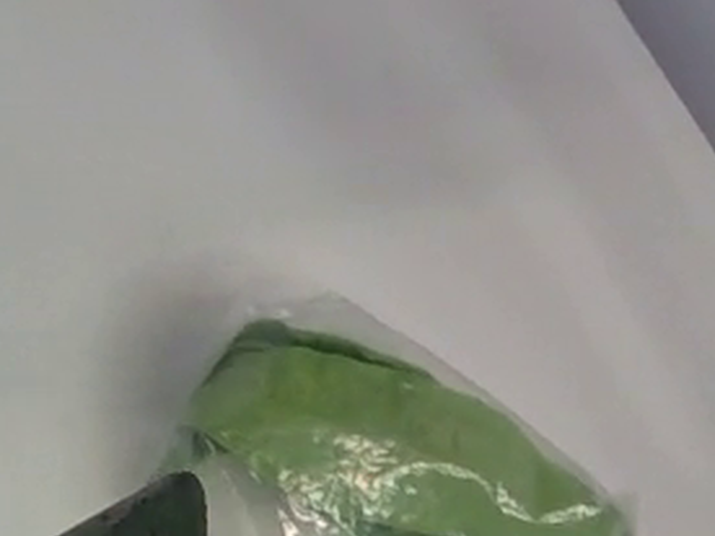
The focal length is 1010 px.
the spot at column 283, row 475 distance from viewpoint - 38.8 centimetres
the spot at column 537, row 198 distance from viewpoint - 63.9 centimetres
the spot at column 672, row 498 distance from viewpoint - 55.5 centimetres
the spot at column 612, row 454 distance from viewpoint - 54.9 centimetres
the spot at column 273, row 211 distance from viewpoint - 52.0 centimetres
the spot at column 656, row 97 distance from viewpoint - 79.5 centimetres
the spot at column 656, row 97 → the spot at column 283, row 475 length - 53.2 centimetres
